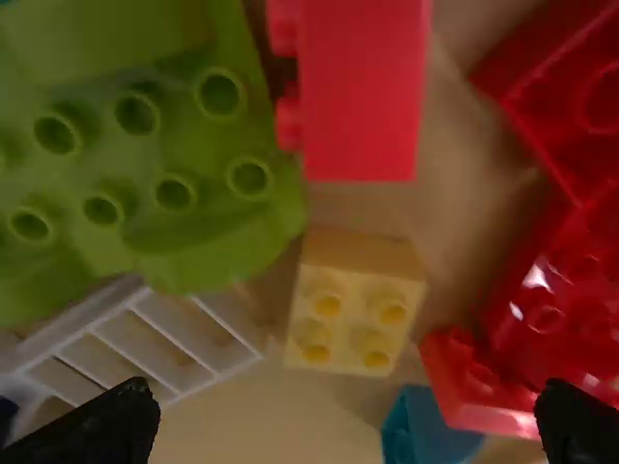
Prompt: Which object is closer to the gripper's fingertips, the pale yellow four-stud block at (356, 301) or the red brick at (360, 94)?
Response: pale yellow four-stud block

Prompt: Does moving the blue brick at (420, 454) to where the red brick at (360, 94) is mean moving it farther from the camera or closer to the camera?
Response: closer

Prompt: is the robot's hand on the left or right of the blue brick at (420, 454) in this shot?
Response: left

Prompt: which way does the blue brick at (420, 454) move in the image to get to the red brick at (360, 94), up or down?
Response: up

